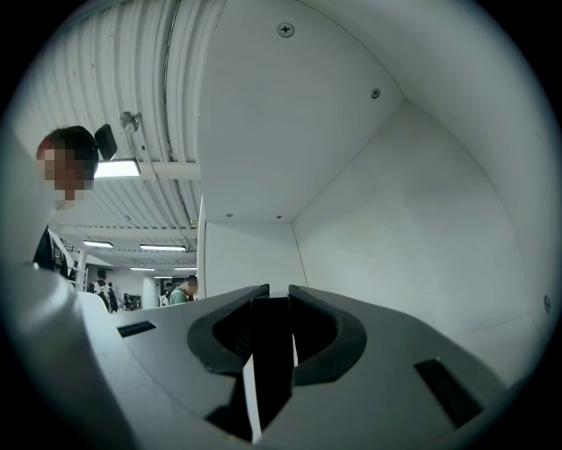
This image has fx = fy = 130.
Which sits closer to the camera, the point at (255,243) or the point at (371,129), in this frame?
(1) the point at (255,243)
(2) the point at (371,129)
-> (2) the point at (371,129)
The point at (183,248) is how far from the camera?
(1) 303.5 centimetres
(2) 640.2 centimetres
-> (1) 303.5 centimetres
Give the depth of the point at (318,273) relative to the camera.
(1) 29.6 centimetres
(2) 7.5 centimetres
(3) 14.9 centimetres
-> (1) 29.6 centimetres
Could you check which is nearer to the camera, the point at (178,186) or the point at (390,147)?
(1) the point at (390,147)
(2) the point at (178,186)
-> (1) the point at (390,147)
